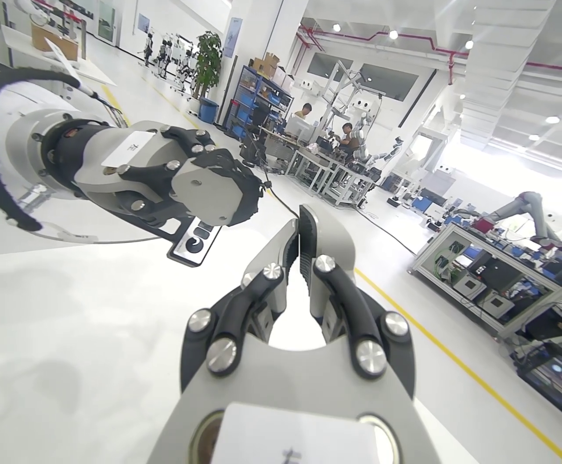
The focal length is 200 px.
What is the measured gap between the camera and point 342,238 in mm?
101

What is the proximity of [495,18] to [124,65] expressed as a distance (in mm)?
7234

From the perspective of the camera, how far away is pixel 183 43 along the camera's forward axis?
509.1 cm

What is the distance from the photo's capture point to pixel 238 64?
416.0 cm

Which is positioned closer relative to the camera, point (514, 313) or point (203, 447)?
point (203, 447)

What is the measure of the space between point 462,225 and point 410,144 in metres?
3.692

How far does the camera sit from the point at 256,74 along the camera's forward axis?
166.85 inches

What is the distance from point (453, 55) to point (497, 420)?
232.80 inches

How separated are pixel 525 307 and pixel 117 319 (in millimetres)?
3552

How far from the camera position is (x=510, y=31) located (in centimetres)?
285.5

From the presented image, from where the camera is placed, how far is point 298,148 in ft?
13.529

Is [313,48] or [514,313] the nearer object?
[514,313]

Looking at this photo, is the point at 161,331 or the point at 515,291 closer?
the point at 161,331

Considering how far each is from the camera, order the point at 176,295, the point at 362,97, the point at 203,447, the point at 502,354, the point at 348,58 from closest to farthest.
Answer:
1. the point at 203,447
2. the point at 176,295
3. the point at 502,354
4. the point at 362,97
5. the point at 348,58

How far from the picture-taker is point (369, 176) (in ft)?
14.665

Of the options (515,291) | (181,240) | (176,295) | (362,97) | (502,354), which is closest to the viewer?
(181,240)

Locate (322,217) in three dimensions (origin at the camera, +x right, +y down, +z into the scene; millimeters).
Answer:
(14, 0, 111)

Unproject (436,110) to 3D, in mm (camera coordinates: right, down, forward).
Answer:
(3617, -2792, 5115)

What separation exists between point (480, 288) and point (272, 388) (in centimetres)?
340.3

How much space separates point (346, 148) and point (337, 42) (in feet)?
14.201

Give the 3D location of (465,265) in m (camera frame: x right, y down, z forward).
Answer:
(2.421, 0.701, 2.823)

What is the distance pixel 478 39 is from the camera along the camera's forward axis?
10.593 ft

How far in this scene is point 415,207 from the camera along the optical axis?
6067 mm
